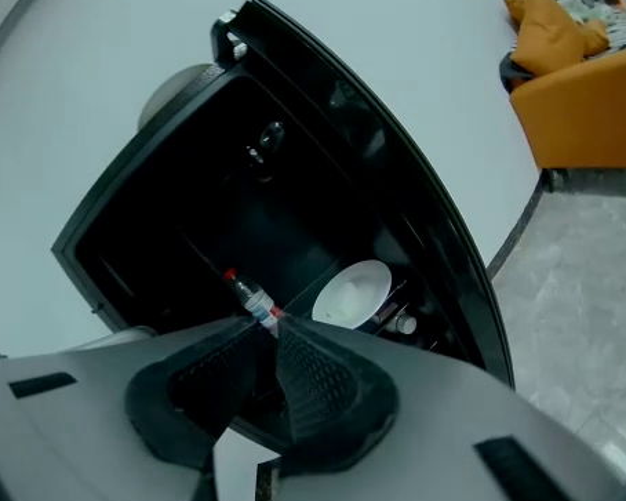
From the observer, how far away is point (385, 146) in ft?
0.558

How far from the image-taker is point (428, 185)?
0.180 metres

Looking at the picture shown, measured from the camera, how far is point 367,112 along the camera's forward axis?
0.511ft

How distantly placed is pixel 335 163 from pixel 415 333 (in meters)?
0.432

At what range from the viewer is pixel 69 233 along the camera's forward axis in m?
0.151

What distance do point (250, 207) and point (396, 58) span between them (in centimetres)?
61.8

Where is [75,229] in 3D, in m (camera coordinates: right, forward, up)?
(-0.284, 0.153, 0.011)

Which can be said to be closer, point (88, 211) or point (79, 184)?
point (88, 211)

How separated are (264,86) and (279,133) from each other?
5.8cm

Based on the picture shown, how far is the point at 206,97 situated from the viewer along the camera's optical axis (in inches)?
6.37

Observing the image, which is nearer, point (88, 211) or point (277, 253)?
point (88, 211)

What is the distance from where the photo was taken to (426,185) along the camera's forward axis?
18.0 centimetres

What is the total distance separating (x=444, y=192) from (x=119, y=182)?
0.334m

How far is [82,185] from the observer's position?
355 mm

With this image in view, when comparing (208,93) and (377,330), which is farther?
(377,330)

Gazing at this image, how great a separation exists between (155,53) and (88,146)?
0.345 metres

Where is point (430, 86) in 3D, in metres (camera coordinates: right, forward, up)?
(0.391, 0.503, 0.471)

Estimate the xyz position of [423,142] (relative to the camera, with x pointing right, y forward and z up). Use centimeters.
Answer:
(32.8, 53.2, 28.7)

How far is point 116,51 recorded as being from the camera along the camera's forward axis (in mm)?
270

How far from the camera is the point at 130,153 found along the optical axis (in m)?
0.154

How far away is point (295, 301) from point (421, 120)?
2.009 feet
